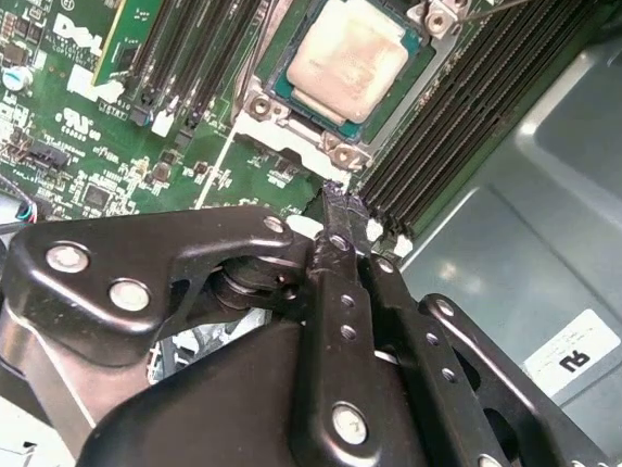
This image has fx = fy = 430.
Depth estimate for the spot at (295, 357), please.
Approx. 8 cm
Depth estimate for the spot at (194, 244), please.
Approx. 9 cm
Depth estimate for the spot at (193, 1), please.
Approx. 17 cm
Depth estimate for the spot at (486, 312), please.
Approx. 18 cm
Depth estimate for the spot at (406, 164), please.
Approx. 22 cm
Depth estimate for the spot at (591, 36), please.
Approx. 20 cm
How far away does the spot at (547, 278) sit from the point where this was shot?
Approx. 17 cm
